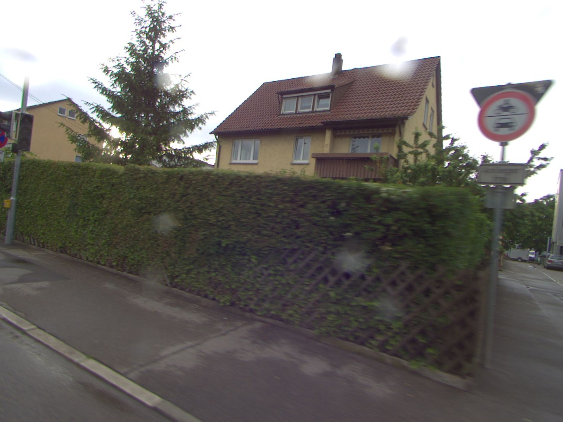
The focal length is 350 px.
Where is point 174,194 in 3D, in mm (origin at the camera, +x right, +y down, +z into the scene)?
(-1772, -253, 5697)

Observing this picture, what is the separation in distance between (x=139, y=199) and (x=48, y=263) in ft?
8.43

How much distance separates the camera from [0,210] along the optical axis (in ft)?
30.0

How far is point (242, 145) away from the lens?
72.4ft

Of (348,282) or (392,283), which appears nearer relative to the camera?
(392,283)

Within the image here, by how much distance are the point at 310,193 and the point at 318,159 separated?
12.7 metres

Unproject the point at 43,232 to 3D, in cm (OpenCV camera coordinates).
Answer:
(-555, 50, 796)

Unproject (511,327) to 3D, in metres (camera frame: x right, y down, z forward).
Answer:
(4.27, 2.08, 6.51)

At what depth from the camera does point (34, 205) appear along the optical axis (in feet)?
27.0

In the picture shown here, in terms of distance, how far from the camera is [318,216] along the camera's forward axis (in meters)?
4.40

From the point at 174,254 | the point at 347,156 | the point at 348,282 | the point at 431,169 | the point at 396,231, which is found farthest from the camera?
the point at 347,156

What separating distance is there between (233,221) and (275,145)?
15.7m

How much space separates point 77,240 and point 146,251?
7.12 ft

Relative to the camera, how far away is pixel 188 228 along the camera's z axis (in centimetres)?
555

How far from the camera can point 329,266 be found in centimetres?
424

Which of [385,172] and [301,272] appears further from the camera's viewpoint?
[385,172]

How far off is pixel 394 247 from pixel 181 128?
9112 mm

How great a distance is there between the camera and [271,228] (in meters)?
4.69

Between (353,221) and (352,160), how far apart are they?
12.2m

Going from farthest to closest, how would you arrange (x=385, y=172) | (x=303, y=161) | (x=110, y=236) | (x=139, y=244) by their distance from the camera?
1. (x=303, y=161)
2. (x=385, y=172)
3. (x=110, y=236)
4. (x=139, y=244)

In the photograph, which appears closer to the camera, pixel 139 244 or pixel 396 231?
pixel 396 231

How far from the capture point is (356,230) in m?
4.16

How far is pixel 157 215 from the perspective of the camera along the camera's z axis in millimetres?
5940
